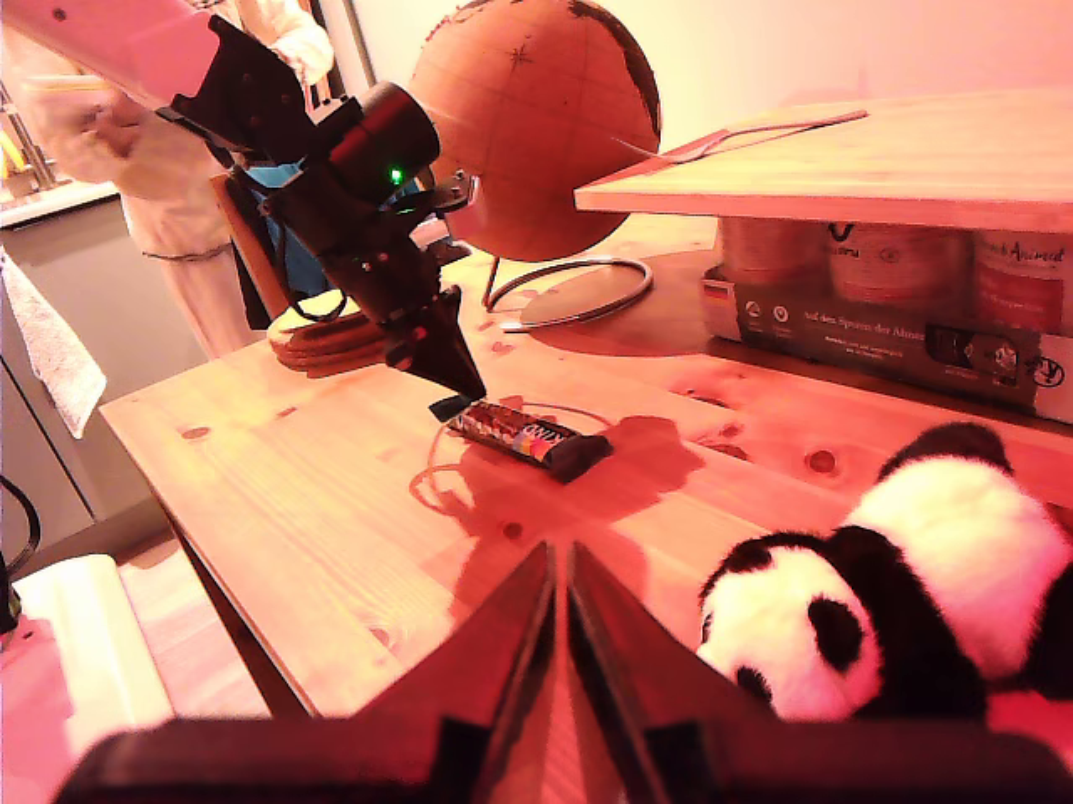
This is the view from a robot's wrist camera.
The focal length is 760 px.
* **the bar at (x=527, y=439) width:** 3cm
